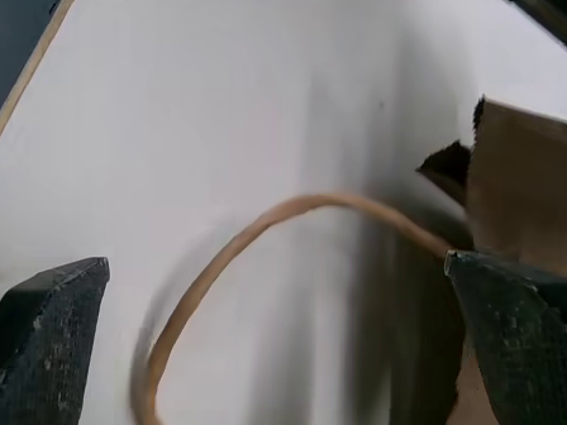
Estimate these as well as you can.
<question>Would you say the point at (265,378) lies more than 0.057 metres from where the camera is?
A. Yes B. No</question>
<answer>A.</answer>
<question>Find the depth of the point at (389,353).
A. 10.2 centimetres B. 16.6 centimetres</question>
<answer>B.</answer>
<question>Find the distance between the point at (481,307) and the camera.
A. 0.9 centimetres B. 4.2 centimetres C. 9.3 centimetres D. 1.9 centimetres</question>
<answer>C.</answer>
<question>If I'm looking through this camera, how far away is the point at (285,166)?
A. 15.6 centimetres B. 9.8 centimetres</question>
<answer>A.</answer>
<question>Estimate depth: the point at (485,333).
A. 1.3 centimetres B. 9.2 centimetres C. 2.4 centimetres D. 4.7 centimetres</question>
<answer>B.</answer>
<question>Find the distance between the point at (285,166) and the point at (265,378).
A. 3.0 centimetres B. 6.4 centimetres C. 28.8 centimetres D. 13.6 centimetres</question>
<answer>B.</answer>
